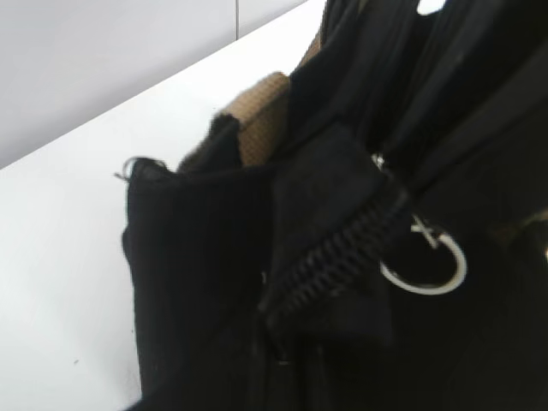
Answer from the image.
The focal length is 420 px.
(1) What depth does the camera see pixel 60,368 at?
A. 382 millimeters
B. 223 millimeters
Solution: B.
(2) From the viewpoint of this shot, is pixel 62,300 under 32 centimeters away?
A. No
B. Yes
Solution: B.
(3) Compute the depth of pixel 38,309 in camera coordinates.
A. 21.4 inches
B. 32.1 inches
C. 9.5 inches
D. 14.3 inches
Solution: C.
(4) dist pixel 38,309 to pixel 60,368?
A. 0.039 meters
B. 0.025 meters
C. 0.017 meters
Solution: A.
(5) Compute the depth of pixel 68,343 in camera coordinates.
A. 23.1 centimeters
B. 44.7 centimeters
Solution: A.
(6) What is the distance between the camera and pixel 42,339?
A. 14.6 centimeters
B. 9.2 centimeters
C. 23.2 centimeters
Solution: C.
